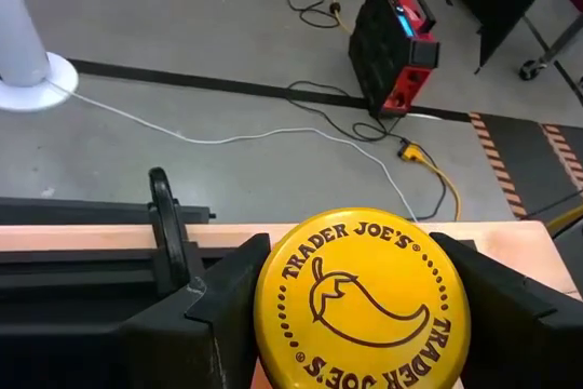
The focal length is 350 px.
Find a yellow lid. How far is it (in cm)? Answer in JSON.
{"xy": [362, 308], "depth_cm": 7.5}
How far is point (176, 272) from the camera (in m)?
0.190
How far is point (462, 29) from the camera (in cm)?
233.3
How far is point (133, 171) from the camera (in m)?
1.149
